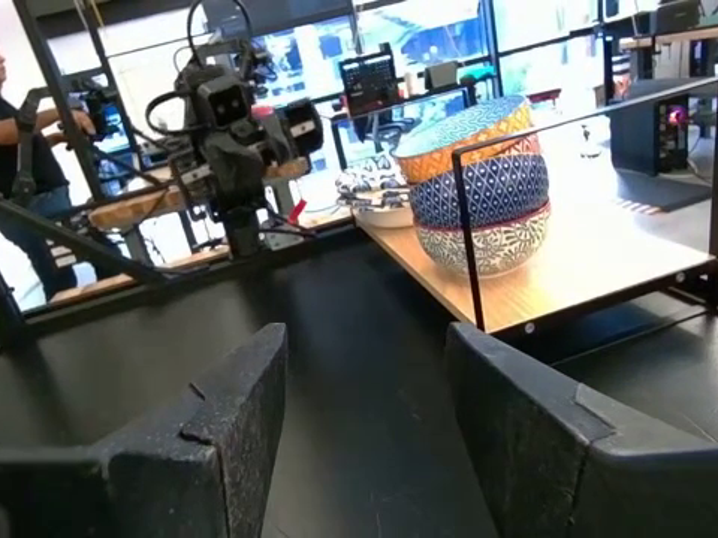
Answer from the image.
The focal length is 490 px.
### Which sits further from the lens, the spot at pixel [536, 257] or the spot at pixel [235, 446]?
Between the spot at pixel [235, 446] and the spot at pixel [536, 257], the one lying at greater depth is the spot at pixel [536, 257].

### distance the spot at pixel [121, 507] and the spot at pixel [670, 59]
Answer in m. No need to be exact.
The distance separating the spot at pixel [121, 507] and the spot at pixel [670, 59] is roughly 3.90m.

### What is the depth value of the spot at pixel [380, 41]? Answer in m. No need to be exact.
In this image, the depth of the spot at pixel [380, 41] is roughly 3.35m.

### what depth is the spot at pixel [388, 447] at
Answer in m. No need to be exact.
The camera depth at the spot at pixel [388, 447] is 0.32m.

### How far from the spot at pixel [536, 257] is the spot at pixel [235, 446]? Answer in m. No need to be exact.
distance from the spot at pixel [235, 446] to the spot at pixel [536, 257] is roughly 0.43m

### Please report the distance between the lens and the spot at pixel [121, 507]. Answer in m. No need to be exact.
From where the picture was taken, the spot at pixel [121, 507] is about 0.04m away.

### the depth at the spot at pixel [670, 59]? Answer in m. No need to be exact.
The camera depth at the spot at pixel [670, 59] is 3.13m.

